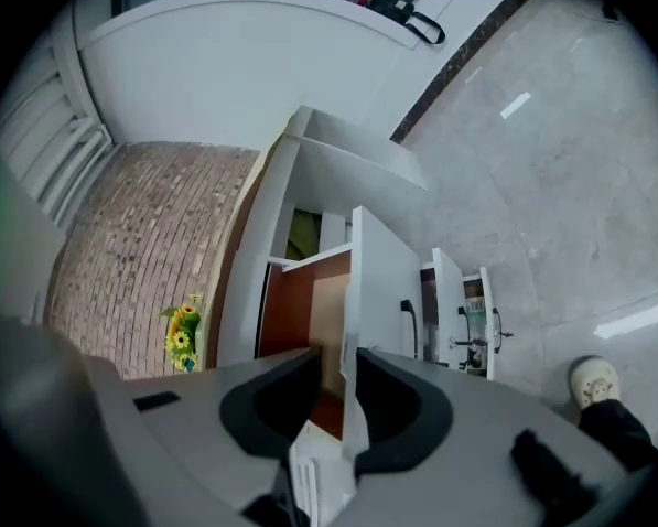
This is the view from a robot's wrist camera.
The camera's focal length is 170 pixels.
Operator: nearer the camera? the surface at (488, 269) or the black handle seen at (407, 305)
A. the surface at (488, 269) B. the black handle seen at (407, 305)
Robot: B.
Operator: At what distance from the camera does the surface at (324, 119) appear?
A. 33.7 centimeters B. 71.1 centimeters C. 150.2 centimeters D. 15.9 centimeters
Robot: B.
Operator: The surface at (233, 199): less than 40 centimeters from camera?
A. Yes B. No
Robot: B.
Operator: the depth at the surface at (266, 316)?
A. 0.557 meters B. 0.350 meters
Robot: B.
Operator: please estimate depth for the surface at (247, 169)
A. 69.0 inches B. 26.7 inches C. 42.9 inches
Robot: C.
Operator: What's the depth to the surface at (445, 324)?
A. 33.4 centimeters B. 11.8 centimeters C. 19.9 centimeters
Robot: C.
